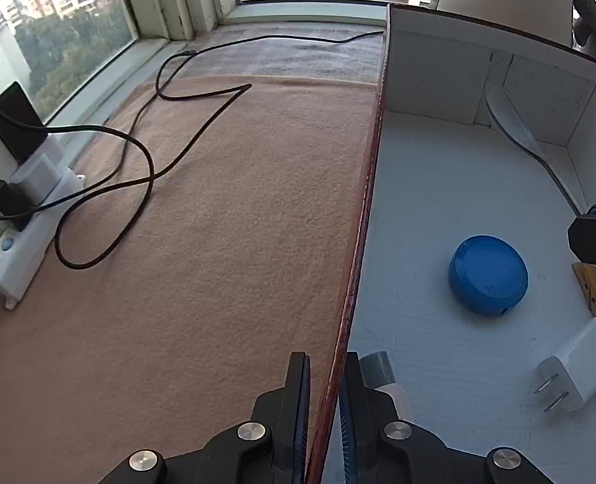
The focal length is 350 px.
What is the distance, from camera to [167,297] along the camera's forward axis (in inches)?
8.33

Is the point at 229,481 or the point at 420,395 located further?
the point at 420,395

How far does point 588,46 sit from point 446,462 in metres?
0.484

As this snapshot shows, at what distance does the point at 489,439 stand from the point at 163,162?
312 millimetres

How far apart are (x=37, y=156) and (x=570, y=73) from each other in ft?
1.461

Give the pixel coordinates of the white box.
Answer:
[364, 211]

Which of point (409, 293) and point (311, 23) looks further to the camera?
point (311, 23)

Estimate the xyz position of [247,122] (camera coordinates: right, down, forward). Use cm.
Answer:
(-4.6, -10.7, 30.2)

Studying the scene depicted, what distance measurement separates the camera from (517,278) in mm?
177

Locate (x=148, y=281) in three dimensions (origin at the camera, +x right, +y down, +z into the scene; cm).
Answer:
(-10.0, 2.5, 22.0)

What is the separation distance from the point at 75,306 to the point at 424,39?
32.6cm

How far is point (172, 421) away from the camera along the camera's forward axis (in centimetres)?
16.8

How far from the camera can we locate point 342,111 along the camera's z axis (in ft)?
0.982

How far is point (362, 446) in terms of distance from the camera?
2.84 inches

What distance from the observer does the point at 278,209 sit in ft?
0.789

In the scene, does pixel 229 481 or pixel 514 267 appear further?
pixel 514 267

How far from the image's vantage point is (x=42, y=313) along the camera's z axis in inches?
8.46

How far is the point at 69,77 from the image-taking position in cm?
33.3
